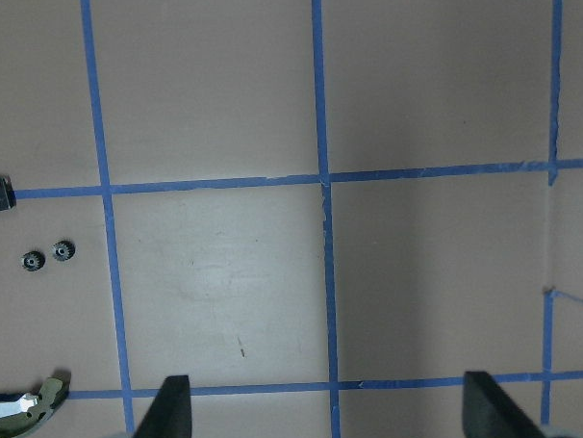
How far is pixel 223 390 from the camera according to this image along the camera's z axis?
1.698 ft

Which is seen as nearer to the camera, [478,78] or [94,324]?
[478,78]

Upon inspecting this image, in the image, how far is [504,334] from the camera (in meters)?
0.50

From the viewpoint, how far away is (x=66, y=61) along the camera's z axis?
46.7 cm

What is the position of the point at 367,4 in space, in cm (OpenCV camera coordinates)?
(7.8, -21.9, 45.4)

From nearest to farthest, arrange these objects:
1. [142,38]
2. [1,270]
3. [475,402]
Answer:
[475,402]
[142,38]
[1,270]

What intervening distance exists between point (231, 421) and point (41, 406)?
8.33 inches

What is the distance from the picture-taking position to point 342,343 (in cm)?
50.7

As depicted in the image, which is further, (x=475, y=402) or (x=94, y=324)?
(x=94, y=324)

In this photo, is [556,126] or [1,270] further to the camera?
[1,270]

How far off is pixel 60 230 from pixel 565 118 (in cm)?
55.8

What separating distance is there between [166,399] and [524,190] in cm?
46.1

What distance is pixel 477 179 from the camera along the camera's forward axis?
478 mm

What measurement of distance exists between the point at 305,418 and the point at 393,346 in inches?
5.29

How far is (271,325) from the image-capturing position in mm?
505

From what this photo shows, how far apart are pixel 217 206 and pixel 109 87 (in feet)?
0.56

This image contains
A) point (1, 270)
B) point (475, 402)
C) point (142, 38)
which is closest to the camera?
point (475, 402)

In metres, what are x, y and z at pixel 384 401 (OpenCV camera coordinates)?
(0.108, 0.212, 0.516)

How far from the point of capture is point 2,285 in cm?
50.4

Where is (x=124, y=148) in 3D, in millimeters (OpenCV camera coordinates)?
(-180, -76, 480)

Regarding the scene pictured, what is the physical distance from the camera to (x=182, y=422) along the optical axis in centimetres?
13.4

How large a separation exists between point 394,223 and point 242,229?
0.547ft

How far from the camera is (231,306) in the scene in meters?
0.50
